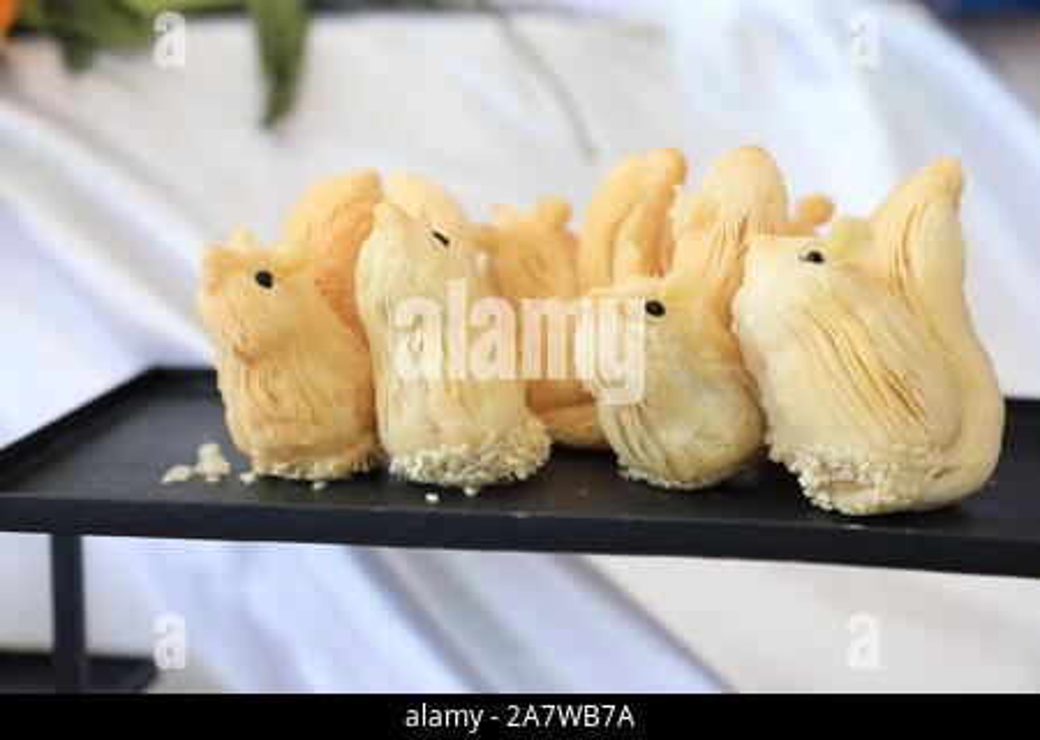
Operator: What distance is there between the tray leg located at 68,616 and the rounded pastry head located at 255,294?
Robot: 127 millimeters
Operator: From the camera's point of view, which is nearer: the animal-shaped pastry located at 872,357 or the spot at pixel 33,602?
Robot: The animal-shaped pastry located at 872,357
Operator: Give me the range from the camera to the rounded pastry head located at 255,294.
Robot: 353 millimeters
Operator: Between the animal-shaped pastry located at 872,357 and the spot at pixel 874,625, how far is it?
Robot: 142 millimeters
